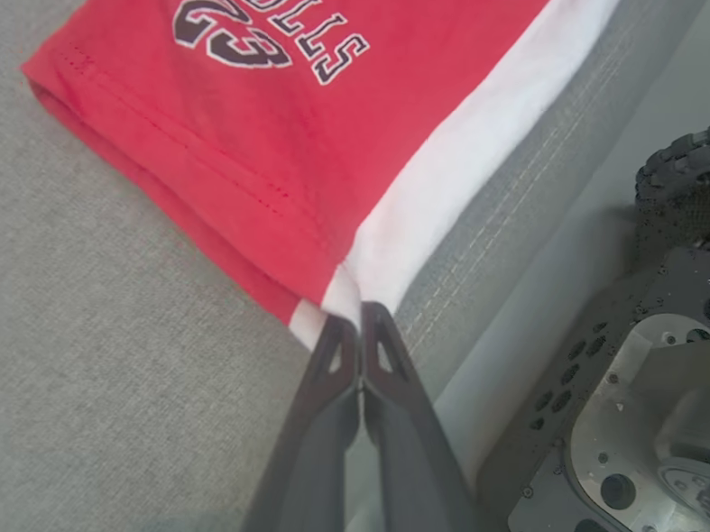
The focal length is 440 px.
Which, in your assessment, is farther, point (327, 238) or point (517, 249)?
point (517, 249)

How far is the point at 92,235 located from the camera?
5.88 inches

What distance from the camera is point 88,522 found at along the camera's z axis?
134 millimetres

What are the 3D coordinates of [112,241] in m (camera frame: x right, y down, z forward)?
(-0.081, -0.008, 0.150)

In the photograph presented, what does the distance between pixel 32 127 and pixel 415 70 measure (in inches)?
5.40

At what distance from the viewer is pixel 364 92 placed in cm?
15.5

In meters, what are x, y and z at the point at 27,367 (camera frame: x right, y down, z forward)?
(-0.102, 0.032, 0.140)

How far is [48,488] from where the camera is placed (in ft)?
0.443

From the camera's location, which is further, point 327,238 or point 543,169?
point 543,169

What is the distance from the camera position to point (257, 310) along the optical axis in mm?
151

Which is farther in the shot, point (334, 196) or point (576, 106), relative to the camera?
point (576, 106)

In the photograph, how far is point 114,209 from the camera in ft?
0.497

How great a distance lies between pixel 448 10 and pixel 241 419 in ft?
0.540

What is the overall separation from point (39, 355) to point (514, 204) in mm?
172

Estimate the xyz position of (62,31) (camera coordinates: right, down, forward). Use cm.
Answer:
(-10.3, -8.3, 15.3)

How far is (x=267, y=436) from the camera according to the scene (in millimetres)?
144

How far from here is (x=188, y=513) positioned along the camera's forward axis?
13.7 centimetres

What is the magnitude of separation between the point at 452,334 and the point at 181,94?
0.406ft

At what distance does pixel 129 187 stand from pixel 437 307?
0.116 m

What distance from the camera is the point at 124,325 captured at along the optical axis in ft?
0.476

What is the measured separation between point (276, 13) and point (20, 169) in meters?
0.105
